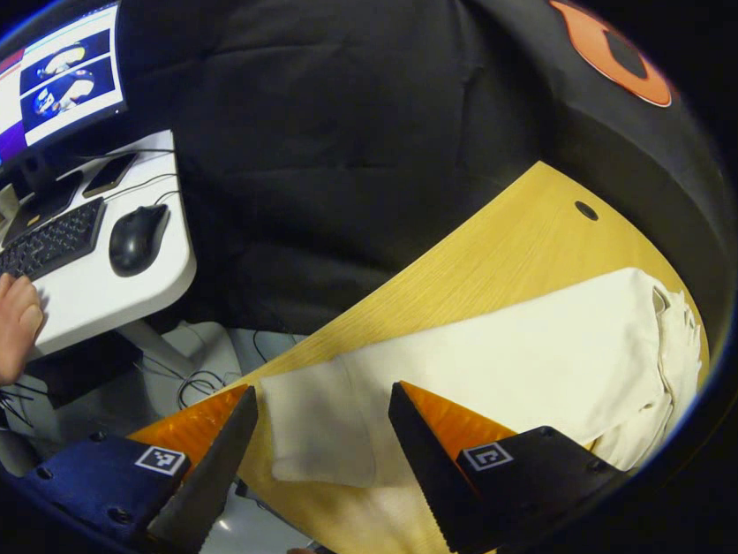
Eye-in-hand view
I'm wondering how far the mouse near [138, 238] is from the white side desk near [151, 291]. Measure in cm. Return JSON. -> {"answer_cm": 6.5}
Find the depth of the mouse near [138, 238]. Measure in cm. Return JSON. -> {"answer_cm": 19.8}
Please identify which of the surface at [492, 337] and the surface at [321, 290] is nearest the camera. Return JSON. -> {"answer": "surface at [492, 337]"}
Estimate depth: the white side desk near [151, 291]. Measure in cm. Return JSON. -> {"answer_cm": 19.1}
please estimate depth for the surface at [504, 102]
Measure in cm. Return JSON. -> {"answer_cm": 49.7}
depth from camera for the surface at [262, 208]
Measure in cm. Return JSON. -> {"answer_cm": 75.0}
